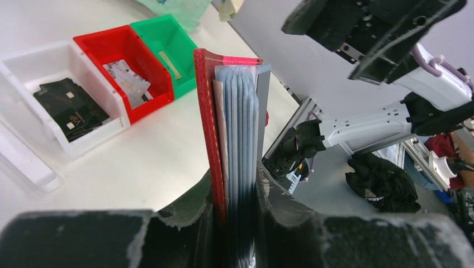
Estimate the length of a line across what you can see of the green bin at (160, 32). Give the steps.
True span ~ 18.2 cm
Edges: (153, 18), (195, 87)
Span in the image = sqrt((195 - 153)**2 + (87 - 18)**2) = 81 px
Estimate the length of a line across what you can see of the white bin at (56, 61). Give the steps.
True span ~ 12.7 cm
Edges: (36, 116), (94, 67)
Span in the image = sqrt((94 - 36)**2 + (116 - 67)**2) = 76 px
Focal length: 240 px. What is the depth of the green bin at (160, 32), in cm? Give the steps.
Distance = focal length * true span / span in the image = 240 * 18.2 / 81 = 53.9 cm
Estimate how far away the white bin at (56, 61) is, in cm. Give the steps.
Distance = focal length * true span / span in the image = 240 * 12.7 / 76 = 40.1 cm
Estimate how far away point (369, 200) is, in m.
0.859
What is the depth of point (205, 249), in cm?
6.5
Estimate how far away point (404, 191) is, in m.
0.858
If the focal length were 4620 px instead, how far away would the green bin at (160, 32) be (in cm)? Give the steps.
Distance = focal length * true span / span in the image = 4620 * 18.2 / 81 = 1038.1 cm
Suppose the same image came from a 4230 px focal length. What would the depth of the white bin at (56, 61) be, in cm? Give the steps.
Distance = focal length * true span / span in the image = 4230 * 12.7 / 76 = 706.9 cm
